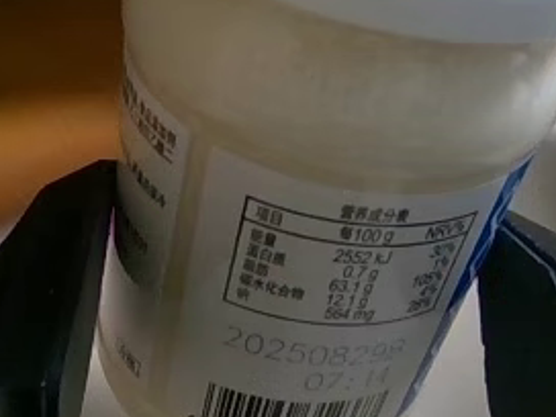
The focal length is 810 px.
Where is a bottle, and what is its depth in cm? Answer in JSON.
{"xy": [336, 164], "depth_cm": 7.9}
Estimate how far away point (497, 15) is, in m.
0.07
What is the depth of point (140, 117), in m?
0.09
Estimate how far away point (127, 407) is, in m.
0.12
